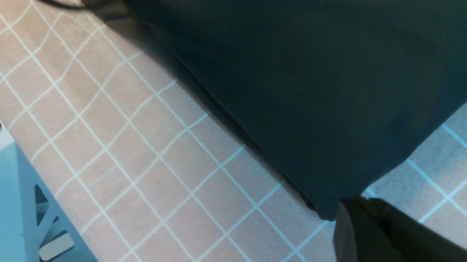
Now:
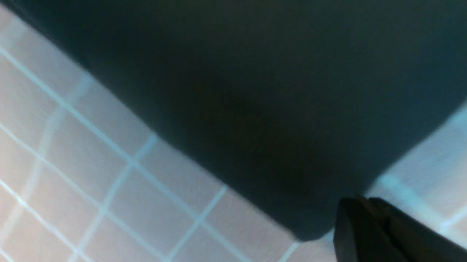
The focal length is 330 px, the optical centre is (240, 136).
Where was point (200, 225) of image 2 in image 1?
[255, 210]
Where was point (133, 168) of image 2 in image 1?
[219, 166]
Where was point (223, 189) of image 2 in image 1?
[275, 187]
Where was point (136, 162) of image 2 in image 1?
[222, 163]
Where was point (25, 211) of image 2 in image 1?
[134, 189]
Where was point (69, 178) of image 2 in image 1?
[174, 168]
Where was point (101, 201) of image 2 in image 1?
[191, 186]
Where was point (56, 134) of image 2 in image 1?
[173, 139]
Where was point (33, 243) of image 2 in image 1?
[132, 213]
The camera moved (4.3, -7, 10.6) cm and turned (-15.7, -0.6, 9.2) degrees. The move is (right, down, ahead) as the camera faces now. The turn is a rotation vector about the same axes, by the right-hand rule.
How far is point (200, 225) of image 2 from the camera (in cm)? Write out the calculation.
Same point in image 1: (255, 210)
Lens distortion: small
Without the rotation = (255, 210) rotated by (15.7, 0.6, -9.2) degrees = (262, 115)
Shift in y = 115 - 225 = -110 px
Pixels from centre = 115 - 136 = -21 px
Depth = (focal length * move down - pixels from centre * move ahead) / shift = (330 * (-7) - (-21) * 10.6) / (-110) = (-2310 - (-222.6)) / (-110) = -2087.4 / (-110) = 19.0 cm
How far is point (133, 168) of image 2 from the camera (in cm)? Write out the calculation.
Same point in image 1: (219, 166)
Lens distortion: small
Without the rotation = (219, 166) rotated by (15.7, 0.6, -9.2) degrees = (220, 78)
Shift in y = 78 - 168 = -90 px
Pixels from centre = 78 - 136 = -58 px
Depth = (focal length * move down - pixels from centre * move ahead) / shift = (330 * (-7) - (-58) * 10.6) / (-90) = (-2310 - (-614.8)) / (-90) = -1695.2 / (-90) = 18.8 cm
